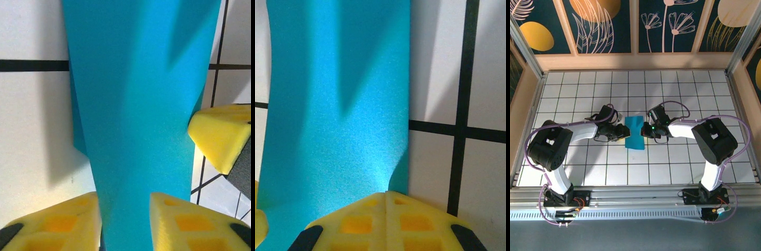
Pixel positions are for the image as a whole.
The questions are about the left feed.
**Question:** How far must the arm move sideways so the gripper is aligned with the paper at (x=138, y=104)? Report lengths in inches.
**Answer:** right 0.3 inches

**Question:** Report the distance the paper at (x=138, y=104) lies ahead of the fingertips along the gripper's heading. Report lengths in inches.
**Answer:** 1.3 inches

